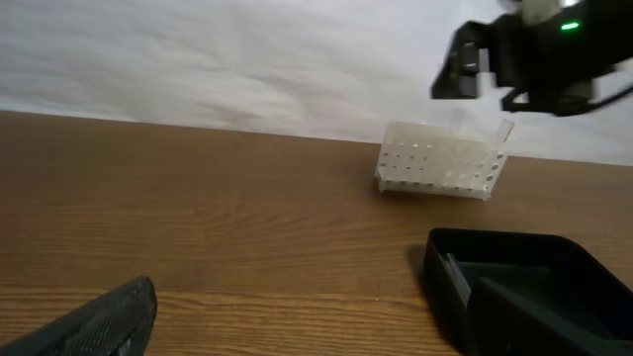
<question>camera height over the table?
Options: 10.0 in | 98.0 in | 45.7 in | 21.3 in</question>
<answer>10.0 in</answer>
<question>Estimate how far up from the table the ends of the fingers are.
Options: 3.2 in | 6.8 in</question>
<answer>6.8 in</answer>
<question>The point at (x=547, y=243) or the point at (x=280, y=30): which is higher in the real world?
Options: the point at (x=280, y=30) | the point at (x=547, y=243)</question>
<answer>the point at (x=280, y=30)</answer>
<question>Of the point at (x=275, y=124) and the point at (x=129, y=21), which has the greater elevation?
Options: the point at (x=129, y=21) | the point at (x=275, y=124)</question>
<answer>the point at (x=129, y=21)</answer>
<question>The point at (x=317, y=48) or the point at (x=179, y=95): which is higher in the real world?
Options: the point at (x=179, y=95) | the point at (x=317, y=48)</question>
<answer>the point at (x=317, y=48)</answer>
